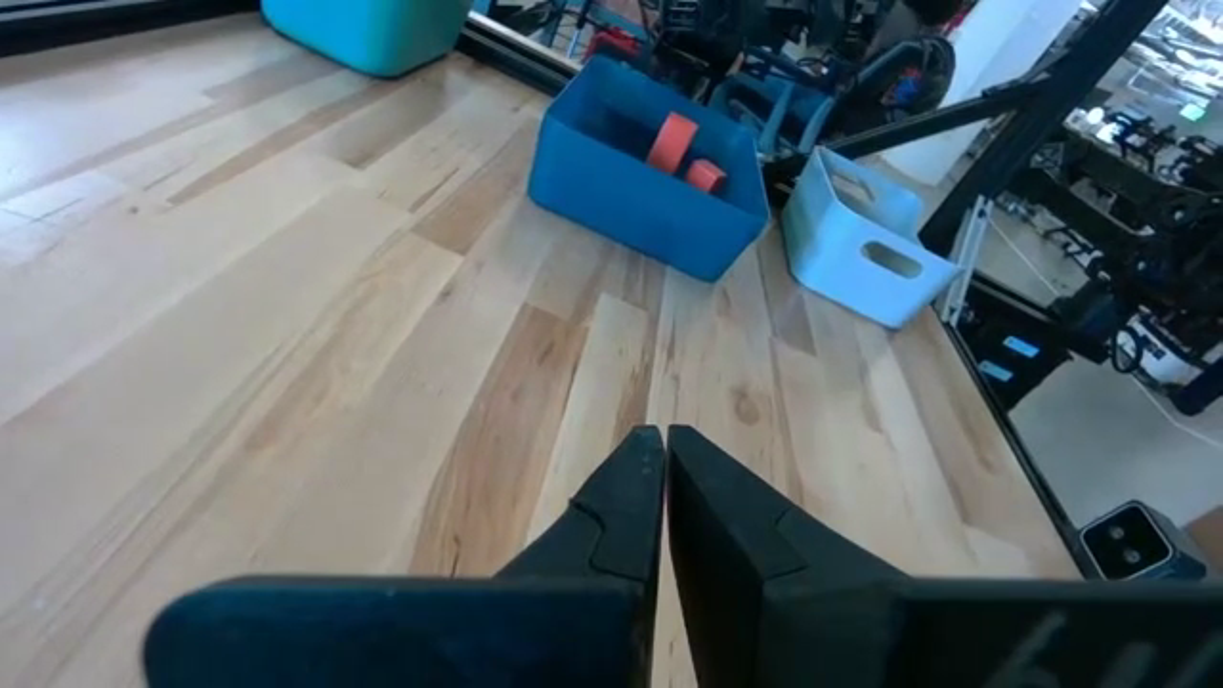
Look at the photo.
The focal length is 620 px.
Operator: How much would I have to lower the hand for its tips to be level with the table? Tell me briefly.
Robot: The fingertips are 14.0 cm off the table.
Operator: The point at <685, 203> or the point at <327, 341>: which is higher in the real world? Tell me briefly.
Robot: The one that's higher is the point at <685, 203>.
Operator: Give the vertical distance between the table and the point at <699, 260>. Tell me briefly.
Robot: Measured up from the table, the point at <699, 260> is at 1.6 cm.
